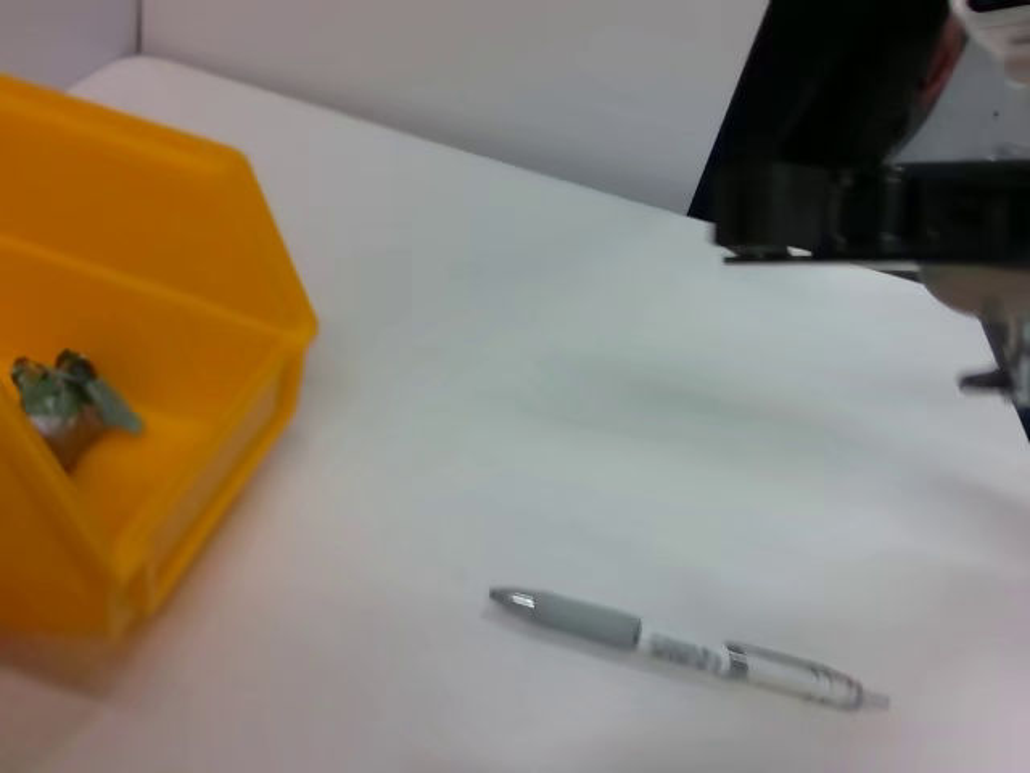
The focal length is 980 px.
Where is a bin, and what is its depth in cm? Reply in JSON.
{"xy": [243, 322], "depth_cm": 36.8}
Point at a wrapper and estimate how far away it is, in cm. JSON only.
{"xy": [65, 405], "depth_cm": 36.5}
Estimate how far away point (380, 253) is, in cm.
54.6
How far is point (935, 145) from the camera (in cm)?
182.2
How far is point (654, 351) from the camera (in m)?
0.528
